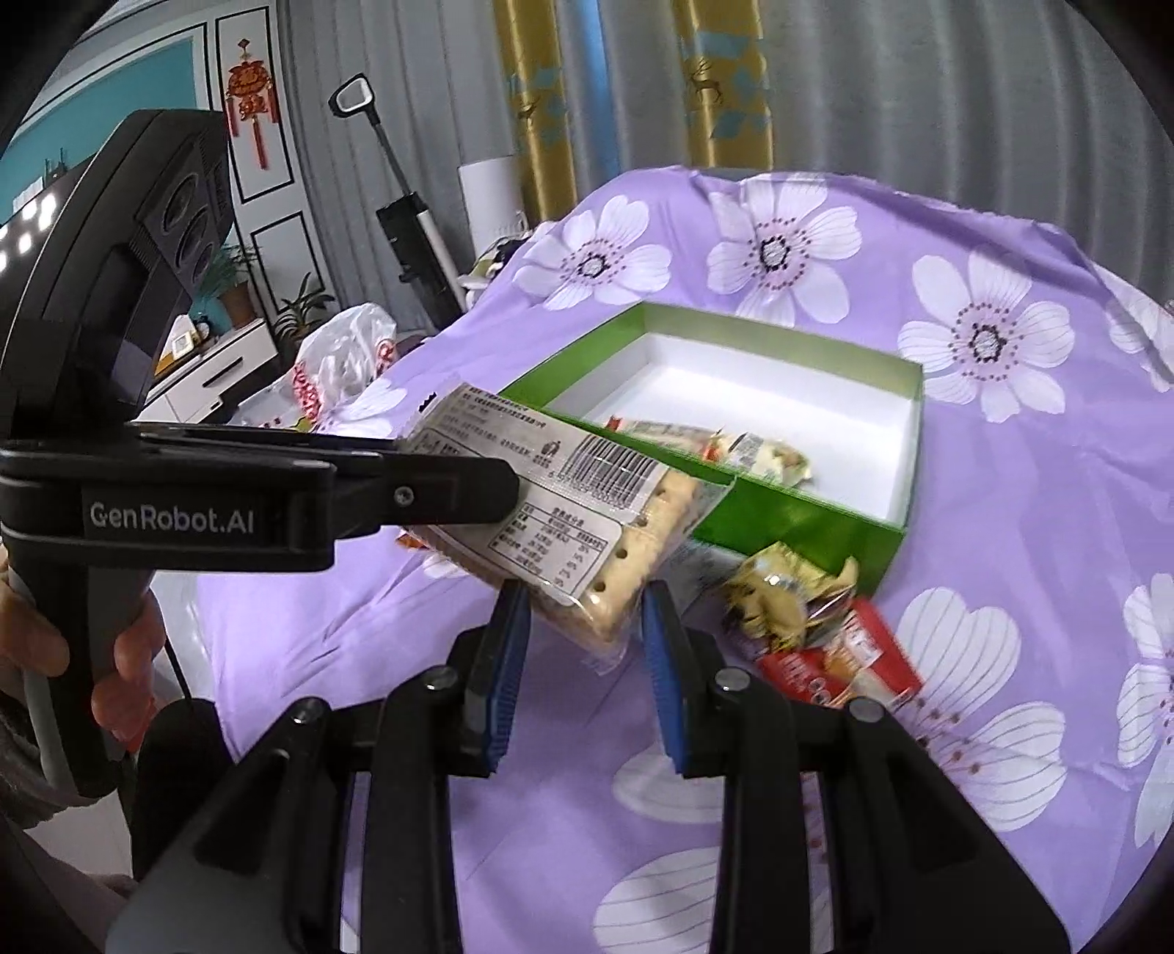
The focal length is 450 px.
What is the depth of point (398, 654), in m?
0.230
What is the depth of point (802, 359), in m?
0.343
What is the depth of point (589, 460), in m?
0.129
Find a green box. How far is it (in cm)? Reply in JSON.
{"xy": [845, 402], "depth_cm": 33.9}
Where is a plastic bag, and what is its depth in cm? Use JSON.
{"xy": [601, 511], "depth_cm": 12.0}
